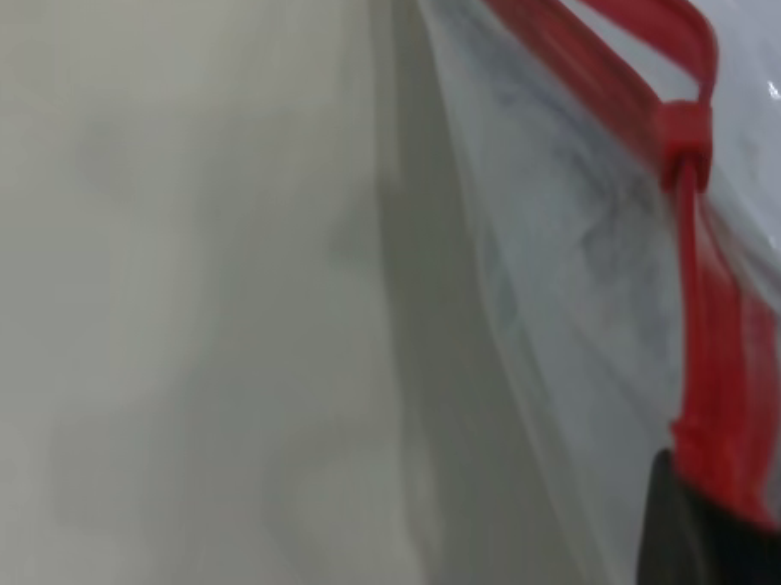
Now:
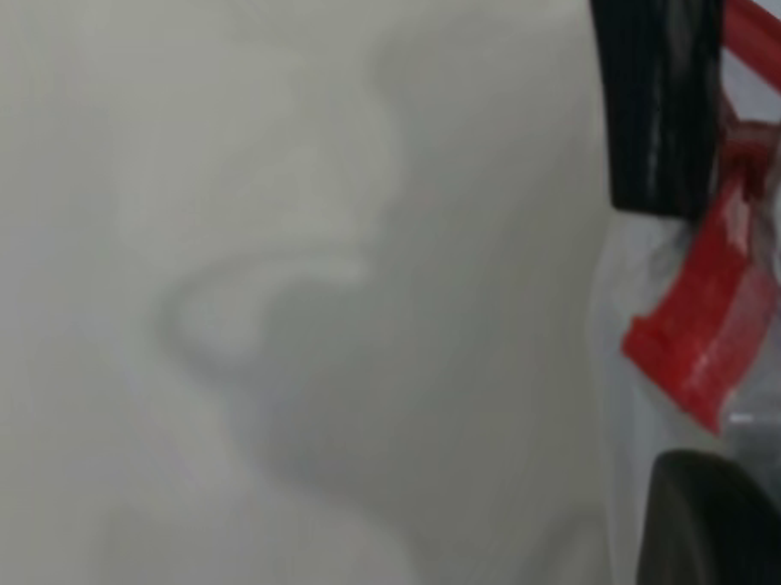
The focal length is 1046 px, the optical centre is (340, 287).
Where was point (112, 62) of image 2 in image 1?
out of view
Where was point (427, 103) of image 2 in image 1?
out of view
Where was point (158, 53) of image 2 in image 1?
out of view
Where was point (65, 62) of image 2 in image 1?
out of view
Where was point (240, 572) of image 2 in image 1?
[156, 239]
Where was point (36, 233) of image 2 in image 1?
out of view
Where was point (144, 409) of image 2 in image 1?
[49, 96]
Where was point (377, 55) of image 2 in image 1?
out of view
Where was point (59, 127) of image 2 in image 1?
out of view
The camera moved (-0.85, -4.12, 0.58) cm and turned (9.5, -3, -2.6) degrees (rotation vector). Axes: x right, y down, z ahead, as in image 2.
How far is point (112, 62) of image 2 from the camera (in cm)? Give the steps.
Match in image 1: out of view, so can't triangulate
Estimated depth: about 36.4 cm
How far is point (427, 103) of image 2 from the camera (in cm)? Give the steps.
Match in image 1: out of view, so can't triangulate
Estimated depth: about 34.6 cm
